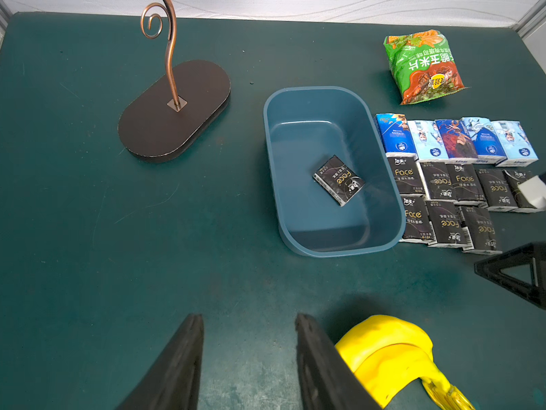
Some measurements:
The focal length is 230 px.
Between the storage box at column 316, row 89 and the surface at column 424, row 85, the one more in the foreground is the storage box at column 316, row 89.
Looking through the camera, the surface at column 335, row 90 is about 0.364 meters away.
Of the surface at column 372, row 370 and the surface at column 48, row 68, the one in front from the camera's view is the surface at column 372, row 370.
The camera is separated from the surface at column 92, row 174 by 0.322 meters.
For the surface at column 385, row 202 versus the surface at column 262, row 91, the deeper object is the surface at column 262, row 91.
